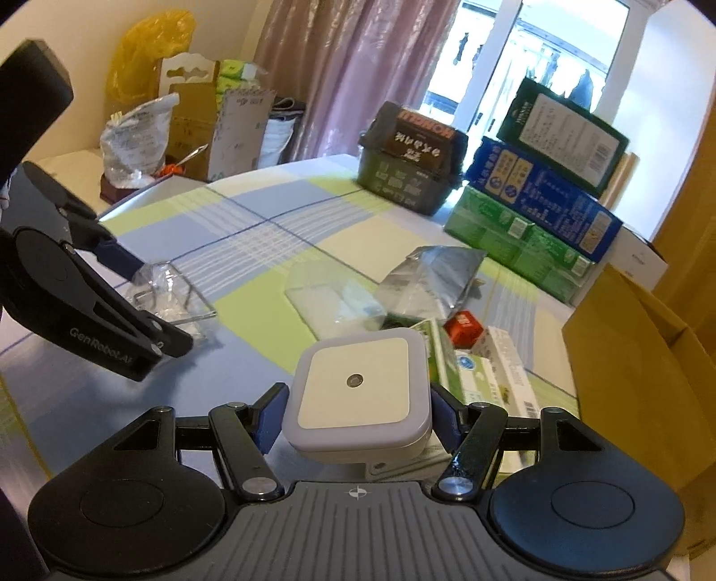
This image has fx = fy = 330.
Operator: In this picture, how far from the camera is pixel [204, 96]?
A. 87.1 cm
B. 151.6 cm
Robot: A
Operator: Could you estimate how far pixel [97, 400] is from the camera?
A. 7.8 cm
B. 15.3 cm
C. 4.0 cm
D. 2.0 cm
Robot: B
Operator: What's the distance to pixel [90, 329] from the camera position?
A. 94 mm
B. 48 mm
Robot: A
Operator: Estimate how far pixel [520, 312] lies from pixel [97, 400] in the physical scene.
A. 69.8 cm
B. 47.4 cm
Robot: B
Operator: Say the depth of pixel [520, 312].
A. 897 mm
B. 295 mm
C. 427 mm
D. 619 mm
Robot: C
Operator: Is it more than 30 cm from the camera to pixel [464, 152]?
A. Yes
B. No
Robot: A
